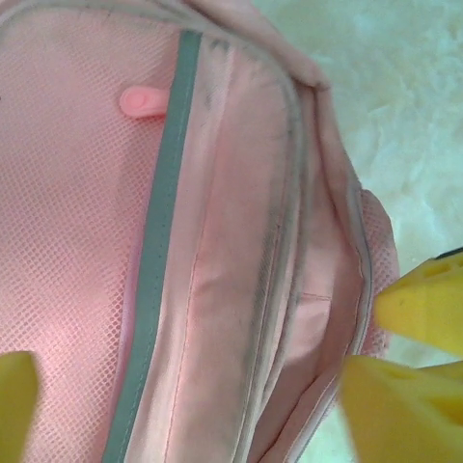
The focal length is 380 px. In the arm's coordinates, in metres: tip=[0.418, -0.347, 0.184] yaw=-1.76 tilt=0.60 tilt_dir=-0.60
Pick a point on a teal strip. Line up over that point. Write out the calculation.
Teal strip: at (147, 299)
Where the gripper would land: (138, 321)
Offset right in the image ≈ 0.004 m
Offset up in the image ≈ 0.011 m
Image right, in the arm's axes = (cos(yaw), sin(yaw)) = (cos(-1.76), sin(-1.76)) = (-0.188, -0.982)
Image up, in the arm's axes = (-sin(yaw), cos(yaw)) = (0.982, -0.188)
Move = offset right × image right + offset up × image up = 0.004 × (-0.188, -0.982) + 0.011 × (0.982, -0.188) = (0.010, -0.006) m
New position = tip + move = (0.418, -0.347) + (0.010, -0.006) = (0.428, -0.353) m
Distance to move = √(0.010² + (-0.006)²) = 0.012 m
Lined up before moving (within 0.02 m)? 0.012 < 0.02, so yes
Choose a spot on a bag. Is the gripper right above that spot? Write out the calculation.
Bag: at (150, 217)
Where the gripper would land: (138, 321)
Offset right in the image ≈ 0.006 m
Offset up in the image ≈ 0.051 m
Image right, in the arm's axes = (cos(yaw), sin(yaw)) = (cos(-1.76), sin(-1.76)) = (-0.188, -0.982)
Image up, in the arm's axes = (-sin(yaw), cos(yaw)) = (0.982, -0.188)
Move = offset right × image right + offset up × image up = 0.006 × (-0.188, -0.982) + 0.051 × (0.982, -0.188) = (0.049, -0.015) m
New position = tip + move = (0.418, -0.347) + (0.049, -0.015) = (0.467, -0.362) m
Distance to move = √(0.049² + (-0.015)²) = 0.051 m
Lined up (within 0.02 m)? 0.051 ≥ 0.02, so no
